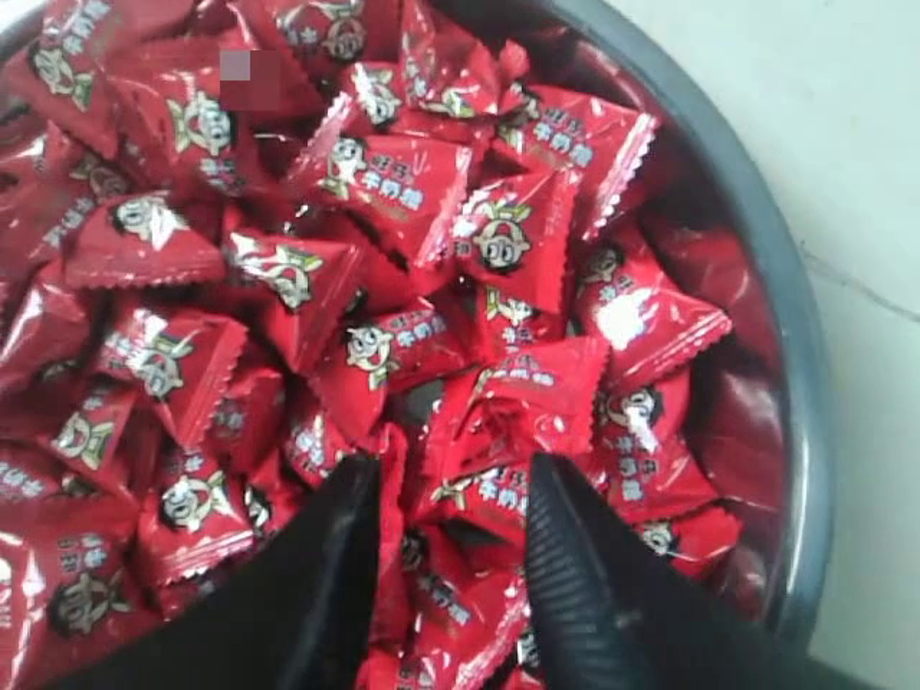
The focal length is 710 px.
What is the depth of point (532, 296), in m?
0.16
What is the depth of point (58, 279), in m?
0.15
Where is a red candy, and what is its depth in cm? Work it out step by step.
Position in the image: (653, 324)
Endpoints: (585, 263), (682, 364)
Apparent size = √((682 − 585)² + (364 − 263)²) = 140 px
Actual size ≈ 3.3 cm
Depth = focal length × actual size ÷ apparent size = 710 × 3.3 ÷ 140 = 16.7 cm
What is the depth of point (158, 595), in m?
0.16
